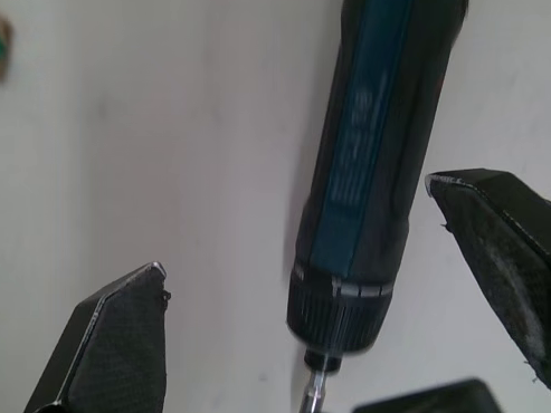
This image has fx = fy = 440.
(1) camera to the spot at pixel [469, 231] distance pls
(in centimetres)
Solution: 8.9
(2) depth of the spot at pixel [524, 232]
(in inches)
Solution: 2.8
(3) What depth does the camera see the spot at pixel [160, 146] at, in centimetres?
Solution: 17.5
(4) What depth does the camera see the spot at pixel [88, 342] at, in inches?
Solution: 2.8
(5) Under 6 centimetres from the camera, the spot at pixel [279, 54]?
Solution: No
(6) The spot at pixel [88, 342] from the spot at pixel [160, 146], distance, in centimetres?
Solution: 11.4
